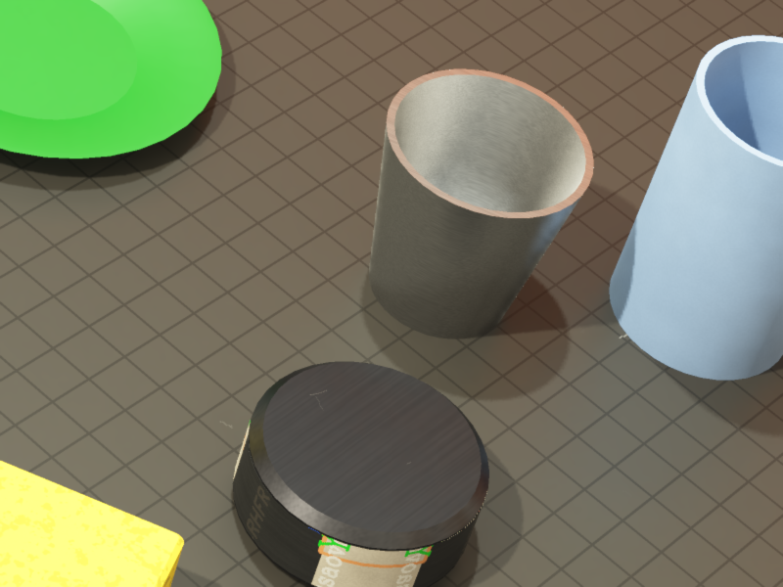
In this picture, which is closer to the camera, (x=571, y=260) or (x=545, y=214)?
(x=545, y=214)

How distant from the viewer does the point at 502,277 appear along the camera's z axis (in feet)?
3.794

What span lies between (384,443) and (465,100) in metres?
0.156

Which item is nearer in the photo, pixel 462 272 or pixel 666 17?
pixel 462 272

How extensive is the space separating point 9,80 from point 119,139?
0.179ft

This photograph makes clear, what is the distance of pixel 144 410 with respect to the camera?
3.680 ft

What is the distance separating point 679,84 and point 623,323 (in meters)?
0.153

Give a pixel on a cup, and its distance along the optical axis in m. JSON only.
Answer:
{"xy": [480, 162], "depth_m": 1.197}

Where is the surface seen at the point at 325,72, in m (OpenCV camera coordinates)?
(-0.026, -0.088, 1.273)

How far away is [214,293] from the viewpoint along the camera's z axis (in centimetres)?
117.1

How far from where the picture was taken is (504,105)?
118.2 centimetres

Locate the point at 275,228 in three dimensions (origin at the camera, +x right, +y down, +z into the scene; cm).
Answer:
(-4.4, -2.5, 120.3)

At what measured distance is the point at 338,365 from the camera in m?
1.111

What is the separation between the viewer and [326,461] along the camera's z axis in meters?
1.078

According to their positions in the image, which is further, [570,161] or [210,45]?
[210,45]

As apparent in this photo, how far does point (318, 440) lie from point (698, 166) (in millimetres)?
178

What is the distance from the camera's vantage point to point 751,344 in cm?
119.2

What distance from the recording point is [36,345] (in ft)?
3.710
